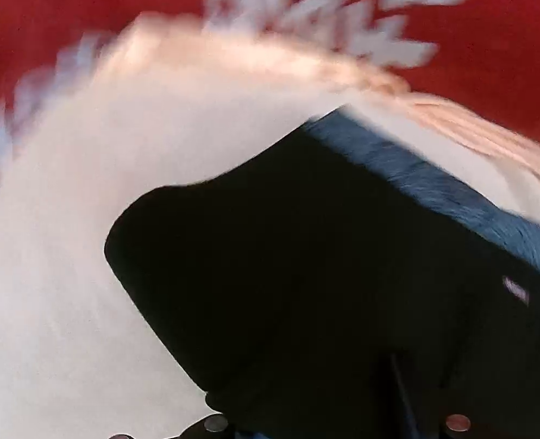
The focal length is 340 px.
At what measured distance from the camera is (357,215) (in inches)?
7.74

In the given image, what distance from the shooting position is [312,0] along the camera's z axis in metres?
0.23

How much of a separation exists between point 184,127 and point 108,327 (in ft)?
0.58

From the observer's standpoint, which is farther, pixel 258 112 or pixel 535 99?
pixel 258 112

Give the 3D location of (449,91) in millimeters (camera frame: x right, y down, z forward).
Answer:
(143, -114, 238)

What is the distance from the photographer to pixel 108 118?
306mm

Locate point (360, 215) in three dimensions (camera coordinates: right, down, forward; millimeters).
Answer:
(54, -3, 197)

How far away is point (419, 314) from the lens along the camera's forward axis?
0.16 meters

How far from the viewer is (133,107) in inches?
12.21

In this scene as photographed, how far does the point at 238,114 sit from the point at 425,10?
0.596 feet

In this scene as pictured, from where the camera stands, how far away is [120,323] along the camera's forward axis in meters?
0.20

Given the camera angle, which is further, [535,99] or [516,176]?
[516,176]

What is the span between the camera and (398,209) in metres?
0.20

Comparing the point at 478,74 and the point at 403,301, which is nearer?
the point at 403,301

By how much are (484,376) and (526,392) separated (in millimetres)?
36

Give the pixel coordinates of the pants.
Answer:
(312, 282)

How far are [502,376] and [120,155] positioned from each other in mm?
336

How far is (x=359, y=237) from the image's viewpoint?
0.611ft
